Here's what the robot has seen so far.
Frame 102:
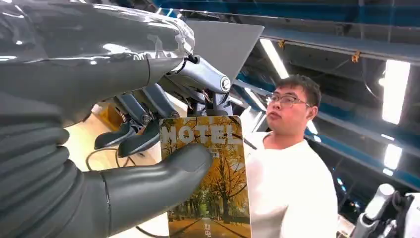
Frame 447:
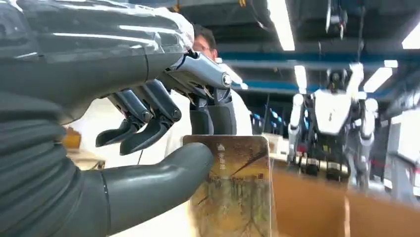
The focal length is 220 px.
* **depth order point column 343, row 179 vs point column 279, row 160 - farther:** point column 279, row 160
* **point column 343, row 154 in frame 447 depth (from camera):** 168 centimetres
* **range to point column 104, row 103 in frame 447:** 82 centimetres
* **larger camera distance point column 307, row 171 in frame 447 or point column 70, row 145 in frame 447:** point column 307, row 171 in frame 447
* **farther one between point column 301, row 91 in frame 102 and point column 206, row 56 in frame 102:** point column 301, row 91 in frame 102
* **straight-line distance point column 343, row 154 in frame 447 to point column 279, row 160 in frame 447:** 75 centimetres
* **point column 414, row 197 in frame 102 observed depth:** 143 centimetres
